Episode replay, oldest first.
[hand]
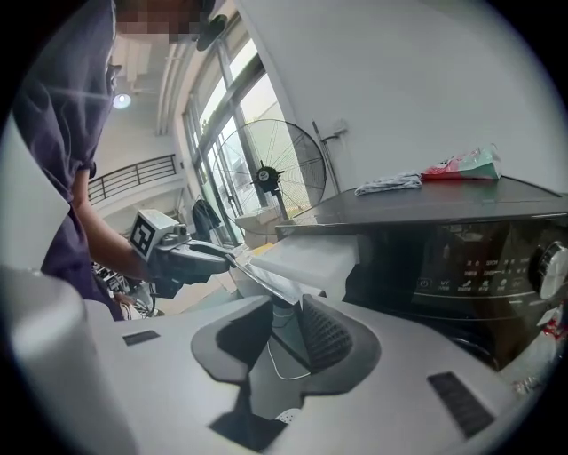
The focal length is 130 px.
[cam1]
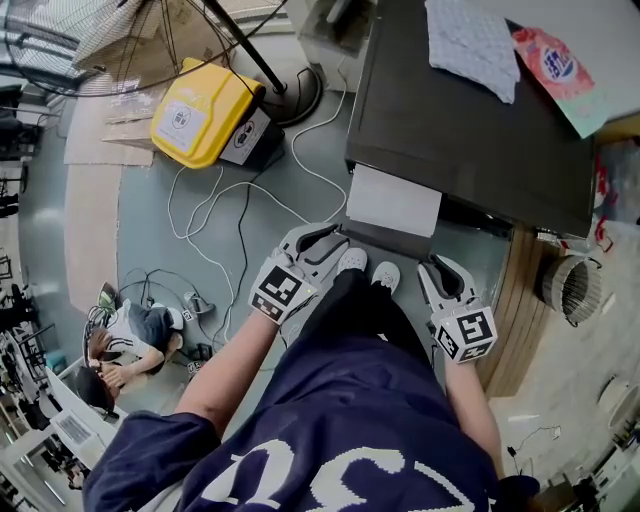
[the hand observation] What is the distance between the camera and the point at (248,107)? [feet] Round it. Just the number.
5
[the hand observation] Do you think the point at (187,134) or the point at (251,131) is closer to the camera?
point at (251,131)
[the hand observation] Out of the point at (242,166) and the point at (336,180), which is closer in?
point at (336,180)
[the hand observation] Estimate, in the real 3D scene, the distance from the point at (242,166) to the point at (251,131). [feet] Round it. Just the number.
2
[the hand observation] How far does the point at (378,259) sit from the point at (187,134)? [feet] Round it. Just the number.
18
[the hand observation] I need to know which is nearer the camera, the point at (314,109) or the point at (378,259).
point at (378,259)
